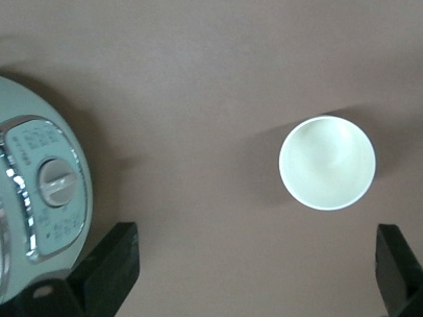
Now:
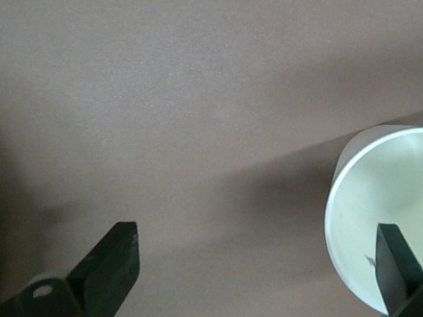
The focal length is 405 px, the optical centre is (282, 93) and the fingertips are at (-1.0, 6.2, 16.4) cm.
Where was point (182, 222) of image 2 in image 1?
[205, 169]
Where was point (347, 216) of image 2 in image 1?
[297, 163]
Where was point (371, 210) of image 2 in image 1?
[309, 161]
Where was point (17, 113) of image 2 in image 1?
[104, 100]
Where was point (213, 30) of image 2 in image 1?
[225, 56]
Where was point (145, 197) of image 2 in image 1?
[182, 153]
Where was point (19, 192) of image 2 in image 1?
[106, 148]
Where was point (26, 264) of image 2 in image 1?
[110, 191]
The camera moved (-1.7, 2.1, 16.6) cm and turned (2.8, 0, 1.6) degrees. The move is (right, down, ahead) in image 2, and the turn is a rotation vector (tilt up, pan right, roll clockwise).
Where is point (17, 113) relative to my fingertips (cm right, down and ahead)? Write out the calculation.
Match in image 1: (104, 100)
Lens distortion: small
Corrected for the turn = (104, 100) rotated by (-2.8, 0, -1.6) degrees = (104, 125)
Shift in x = 104 - 17 = 87 px
Pixels from centre = 104 - 282 = -178 px
Depth = (focal length * move right - pixels from centre * move ahead) / shift = (405 * (-1.7) - (-178) * 16.6) / 87 = (-688.5 - (-2954.8)) / 87 = 2266.3 / 87 = 26.0 cm
Right of the camera ~ -17.2 cm
Down from the camera ~ 1.3 cm
Offset = (right, down, depth) - fingertips = (-17.2, 1.3, 26.0) - (-1.0, 6.2, 16.4) = (-16.2, -4.9, 9.6) cm
If I closed now, would that point be between the fingertips? no
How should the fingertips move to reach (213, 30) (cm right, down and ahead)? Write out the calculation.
Match in image 1: (225, 56)
Lens distortion: small
Corrected for the turn = (225, 56) rotated by (-2.8, 0, -1.6) degrees = (224, 77)
Shift in y = 77 - 30 = 47 px
Pixels from centre = 77 - 93 = -16 px
Depth = (focal length * move down - pixels from centre * move ahead) / shift = (405 * 2.1 - (-16) * 16.6) / 47 = (850.5 - (-265.6)) / 47 = 1116.1 / 47 = 23.7 cm
Right of the camera = (x - centre x) * depth / focal length = (213 - 282) * 23.7 / 405 = -4.0 cm
Down from the camera = (y - centre y) * depth / focal length = (30 - 93) * 23.7 / 405 = -3.7 cm
Offset = (right, down, depth) - fingertips = (-4.0, -3.7, 23.7) - (-1.0, 6.2, 16.4) = (-3.0, -9.9, 7.3) cm
If I closed now, would that point be between the fingertips? no
